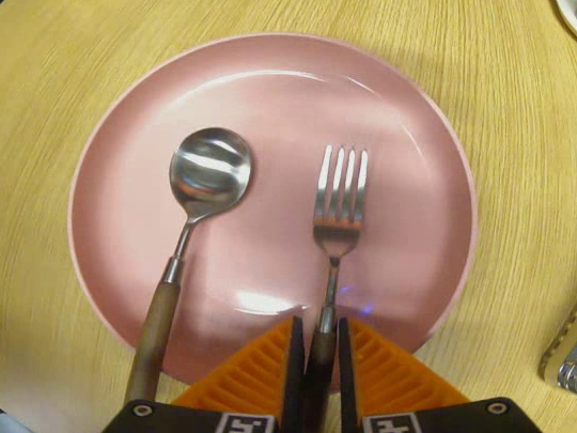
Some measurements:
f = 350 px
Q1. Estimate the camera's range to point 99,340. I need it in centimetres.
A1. 17.7 centimetres.

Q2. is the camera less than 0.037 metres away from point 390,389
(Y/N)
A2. N.

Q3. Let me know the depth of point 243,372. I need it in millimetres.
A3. 104 millimetres.

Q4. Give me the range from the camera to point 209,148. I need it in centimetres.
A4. 17.6 centimetres.

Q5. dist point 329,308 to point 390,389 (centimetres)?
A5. 6.8 centimetres.

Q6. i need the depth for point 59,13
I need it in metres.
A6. 0.233 metres.

